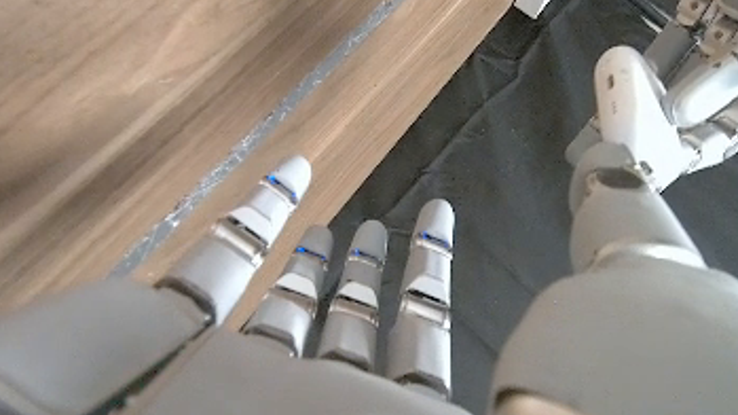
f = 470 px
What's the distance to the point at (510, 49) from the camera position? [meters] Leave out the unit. 0.818
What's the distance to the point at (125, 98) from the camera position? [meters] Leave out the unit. 0.210
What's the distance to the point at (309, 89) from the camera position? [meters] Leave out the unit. 0.351
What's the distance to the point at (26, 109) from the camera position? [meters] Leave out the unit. 0.174
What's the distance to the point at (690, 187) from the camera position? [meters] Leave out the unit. 0.764
